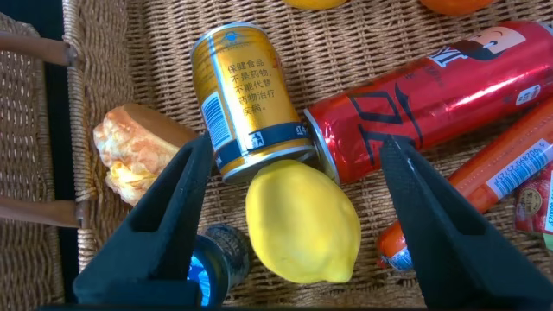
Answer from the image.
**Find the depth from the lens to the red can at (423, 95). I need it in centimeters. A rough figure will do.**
17 centimeters.

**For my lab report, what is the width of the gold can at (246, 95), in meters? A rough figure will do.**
0.06 meters.

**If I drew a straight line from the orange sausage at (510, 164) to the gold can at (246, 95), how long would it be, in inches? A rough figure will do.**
7 inches.

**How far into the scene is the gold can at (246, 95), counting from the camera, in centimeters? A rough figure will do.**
18 centimeters.

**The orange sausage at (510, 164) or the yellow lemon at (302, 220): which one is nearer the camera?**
The yellow lemon.

